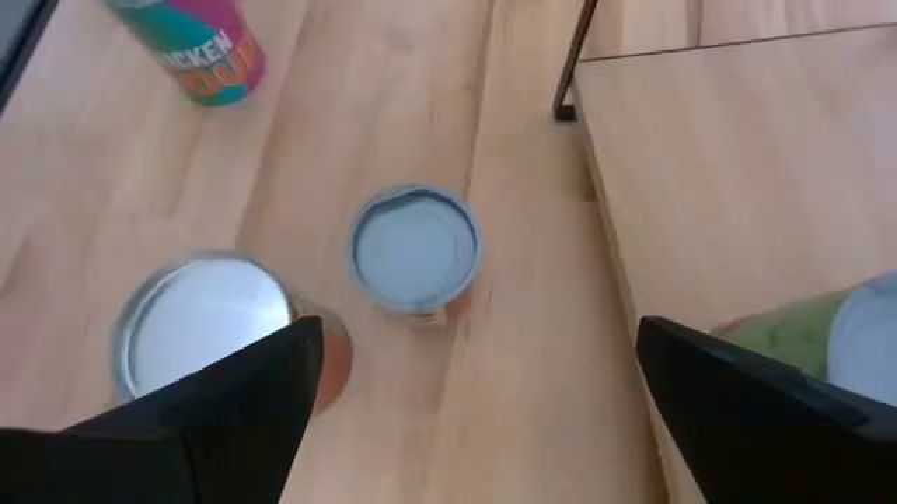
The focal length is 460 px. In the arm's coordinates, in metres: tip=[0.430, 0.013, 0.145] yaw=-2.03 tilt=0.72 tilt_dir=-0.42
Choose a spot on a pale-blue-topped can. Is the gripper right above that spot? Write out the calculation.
Pale-blue-topped can: at (415, 252)
Going straight down, the gripper lands at: (474, 384)
Error right in the picture ≈ -0.029 m
Error up in the picture ≈ 0.057 m
Picture right, in the arm's axes = (cos(yaw), sin(yaw)) = (cos(-2.03), sin(-2.03)) = (-0.443, -0.896)
Picture up, in the arm's axes = (-sin(yaw), cos(yaw)) = (0.896, -0.443)
Move = error right · picture right + error up · picture up = -0.029 · (-0.443, -0.896) + 0.057 · (0.896, -0.443) = (0.064, 0.001) m
Target = tip + move = (0.430, 0.013) + (0.064, 0.001) = (0.494, 0.014) m
Distance to move = √(0.064² + 0.001²) = 0.064 m
Lined up (within 0.02 m)? 0.064 ≥ 0.02, so no
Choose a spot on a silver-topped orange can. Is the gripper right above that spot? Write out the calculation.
Silver-topped orange can: at (203, 329)
Going straight down, the gripper lands at: (474, 384)
Error right in the picture ≈ -0.102 m
Error up in the picture ≈ 0.011 m
Picture right, in the arm's axes = (cos(yaw), sin(yaw)) = (cos(-2.03), sin(-2.03)) = (-0.443, -0.896)
Picture up, in the arm's axes = (-sin(yaw), cos(yaw)) = (0.896, -0.443)
Move = error right · picture right + error up · picture up = -0.102 · (-0.443, -0.896) + 0.011 · (0.896, -0.443) = (0.055, 0.087) m
Target = tip + move = (0.430, 0.013) + (0.055, 0.087) = (0.485, 0.100) m
Distance to move = √(0.055² + 0.087²) = 0.103 m
Lined up (within 0.02 m)? 0.103 ≥ 0.02, so no
